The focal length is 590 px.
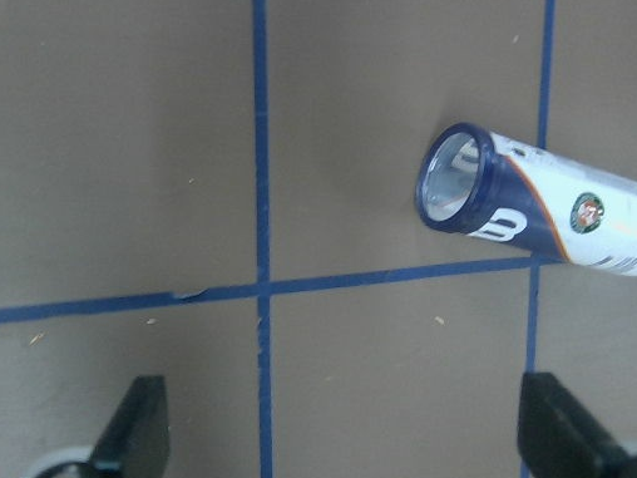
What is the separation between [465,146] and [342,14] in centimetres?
13.0

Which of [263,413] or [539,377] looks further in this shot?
[263,413]

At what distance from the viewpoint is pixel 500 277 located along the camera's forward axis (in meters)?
0.492

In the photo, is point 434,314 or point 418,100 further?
point 434,314

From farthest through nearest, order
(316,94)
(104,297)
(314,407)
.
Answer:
(314,407), (316,94), (104,297)

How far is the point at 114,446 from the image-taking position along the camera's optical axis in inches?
4.35

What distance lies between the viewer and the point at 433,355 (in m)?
0.477

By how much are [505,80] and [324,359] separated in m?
0.261

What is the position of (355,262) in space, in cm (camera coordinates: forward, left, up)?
(44.2, -2.8, -1.8)

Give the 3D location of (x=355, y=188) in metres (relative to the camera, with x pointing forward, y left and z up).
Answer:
(0.435, -0.027, 0.037)

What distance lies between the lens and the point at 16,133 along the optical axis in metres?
0.350

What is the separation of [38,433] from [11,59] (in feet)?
0.774

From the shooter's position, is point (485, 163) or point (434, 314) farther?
point (434, 314)

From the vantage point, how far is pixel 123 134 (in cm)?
37.3

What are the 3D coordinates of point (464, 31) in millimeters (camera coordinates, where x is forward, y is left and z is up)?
(451, -111, 158)

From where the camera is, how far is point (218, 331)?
16.18 inches

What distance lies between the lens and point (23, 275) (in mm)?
361

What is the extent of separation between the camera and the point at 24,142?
352mm

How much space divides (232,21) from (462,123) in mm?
179

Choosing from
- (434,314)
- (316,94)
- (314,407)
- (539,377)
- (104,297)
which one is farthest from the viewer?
(434,314)

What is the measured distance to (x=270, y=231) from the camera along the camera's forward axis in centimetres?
41.5

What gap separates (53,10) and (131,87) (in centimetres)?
6.2

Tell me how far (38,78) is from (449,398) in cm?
38.6
